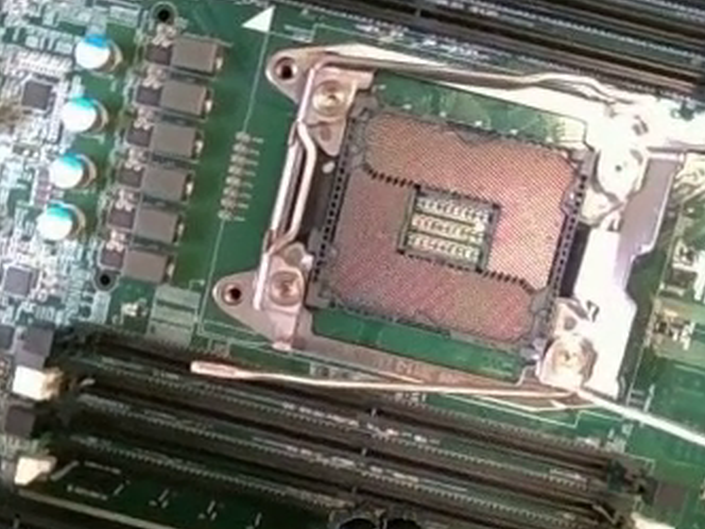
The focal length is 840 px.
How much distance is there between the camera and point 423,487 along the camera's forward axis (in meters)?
0.206

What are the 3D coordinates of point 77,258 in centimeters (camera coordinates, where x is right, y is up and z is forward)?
(-6.8, 0.1, 20.5)

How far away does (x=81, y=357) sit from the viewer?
0.668ft

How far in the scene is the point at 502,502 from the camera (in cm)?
20.6

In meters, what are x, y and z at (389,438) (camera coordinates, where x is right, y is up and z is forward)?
(0.009, -0.043, 0.205)

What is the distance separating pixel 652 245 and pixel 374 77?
0.075 metres

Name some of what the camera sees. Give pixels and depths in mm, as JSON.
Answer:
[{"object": "open socket", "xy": [442, 230], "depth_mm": 204}]

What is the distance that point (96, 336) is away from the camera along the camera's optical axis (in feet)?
0.655

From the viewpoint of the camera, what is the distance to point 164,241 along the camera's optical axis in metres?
0.198

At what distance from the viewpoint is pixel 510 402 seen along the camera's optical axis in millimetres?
205

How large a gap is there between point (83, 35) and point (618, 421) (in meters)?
0.162

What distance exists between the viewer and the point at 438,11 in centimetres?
19.9

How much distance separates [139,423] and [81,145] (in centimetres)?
7.0

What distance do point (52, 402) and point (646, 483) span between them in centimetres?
14.1

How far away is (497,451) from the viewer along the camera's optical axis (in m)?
0.203
